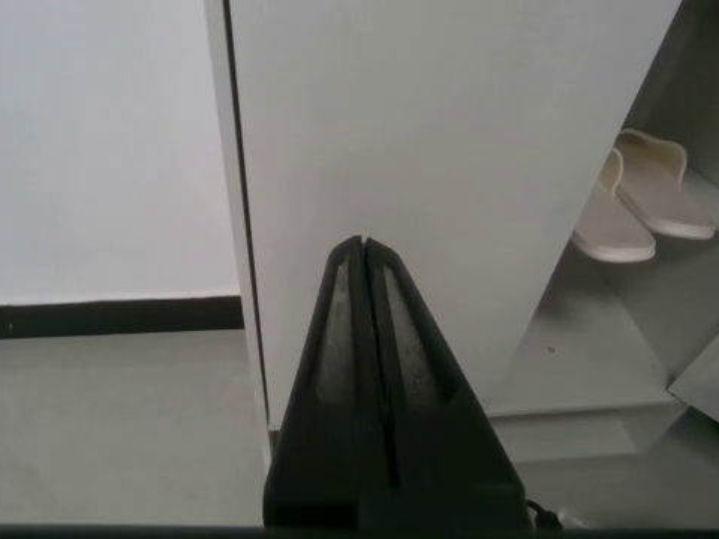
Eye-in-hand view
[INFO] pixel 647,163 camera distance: 567 millimetres
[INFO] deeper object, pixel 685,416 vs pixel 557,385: pixel 685,416
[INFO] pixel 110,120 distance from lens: 573 millimetres
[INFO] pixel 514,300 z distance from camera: 438 millimetres
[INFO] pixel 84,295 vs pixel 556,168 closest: pixel 556,168
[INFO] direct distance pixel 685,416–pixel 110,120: 936 millimetres
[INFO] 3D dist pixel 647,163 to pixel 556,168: 291 millimetres
